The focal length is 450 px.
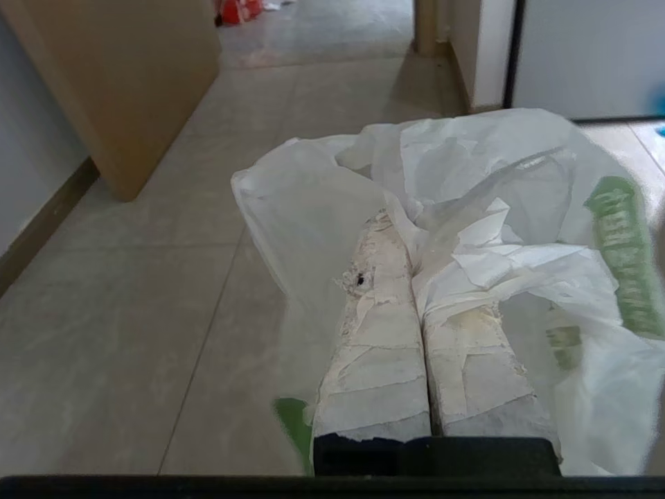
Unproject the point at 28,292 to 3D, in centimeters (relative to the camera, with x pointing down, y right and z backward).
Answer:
(11.1, -78.6, -122.4)

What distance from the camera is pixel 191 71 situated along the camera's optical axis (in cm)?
188.4

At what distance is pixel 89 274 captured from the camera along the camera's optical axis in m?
1.242

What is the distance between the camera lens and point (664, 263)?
1.072 ft

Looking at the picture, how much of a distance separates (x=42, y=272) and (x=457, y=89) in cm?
153.2

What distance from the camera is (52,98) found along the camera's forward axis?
143.2cm

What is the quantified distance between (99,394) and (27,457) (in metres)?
0.150

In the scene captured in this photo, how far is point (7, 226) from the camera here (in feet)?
4.148

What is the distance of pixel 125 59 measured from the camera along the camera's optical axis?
144.0cm

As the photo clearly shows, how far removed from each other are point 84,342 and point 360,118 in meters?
1.136

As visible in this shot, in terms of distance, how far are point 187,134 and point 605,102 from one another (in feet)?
4.876

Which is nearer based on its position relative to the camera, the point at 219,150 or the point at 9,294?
the point at 9,294

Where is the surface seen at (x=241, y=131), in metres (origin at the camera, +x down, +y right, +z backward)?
(-0.440, -0.337, -1.708)

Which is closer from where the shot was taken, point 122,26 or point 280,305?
point 280,305

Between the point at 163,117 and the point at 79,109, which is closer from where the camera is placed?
the point at 79,109

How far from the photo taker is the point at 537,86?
1.375 m

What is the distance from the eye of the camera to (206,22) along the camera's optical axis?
6.764 ft

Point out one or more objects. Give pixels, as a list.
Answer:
- trash bag [480,208]
